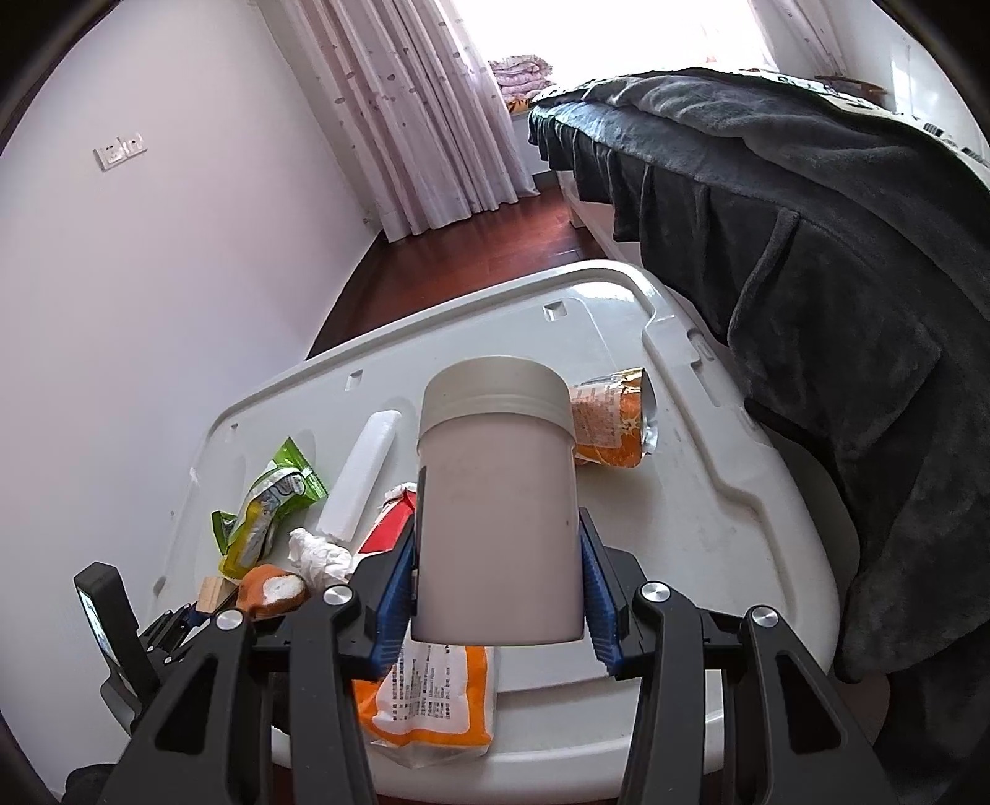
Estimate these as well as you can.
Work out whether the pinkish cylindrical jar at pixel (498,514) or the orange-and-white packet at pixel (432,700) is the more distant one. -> The orange-and-white packet, it's more distant.
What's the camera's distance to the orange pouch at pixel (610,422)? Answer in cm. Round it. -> That's 19 cm.
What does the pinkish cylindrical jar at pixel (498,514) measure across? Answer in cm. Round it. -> Probably around 4 cm.
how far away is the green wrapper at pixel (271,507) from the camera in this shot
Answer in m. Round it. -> Close to 0.28 m.
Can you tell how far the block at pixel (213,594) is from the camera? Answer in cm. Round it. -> The camera is 23 cm from the block at pixel (213,594).
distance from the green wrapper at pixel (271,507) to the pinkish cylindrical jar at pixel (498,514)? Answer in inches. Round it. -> 11 in or so.
